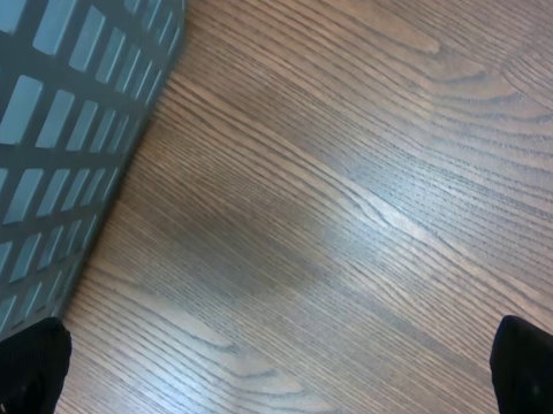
Prompt: Looking at this photo, what's the depth of the spot at column 466, row 323?
[a] 29.4 centimeters
[b] 55.9 centimeters
Response: [a] 29.4 centimeters

Prompt: Looking at this photo, what's the depth of the spot at column 146, row 120?
[a] 45.8 centimeters
[b] 17.7 centimeters
[c] 28.5 centimeters
Response: [c] 28.5 centimeters

Prompt: Looking at this photo, what's the depth of the spot at column 160, row 244?
[a] 49.5 centimeters
[b] 80.8 centimeters
[c] 30.4 centimeters
Response: [c] 30.4 centimeters

Prompt: Looking at this photo, what's the depth of the spot at column 509, row 262?
[a] 29.0 centimeters
[b] 15.3 centimeters
[c] 8.1 centimeters
Response: [a] 29.0 centimeters

Prompt: Looking at this photo, what's the depth of the spot at column 519, row 199?
[a] 28.7 centimeters
[b] 13.9 centimeters
Response: [a] 28.7 centimeters

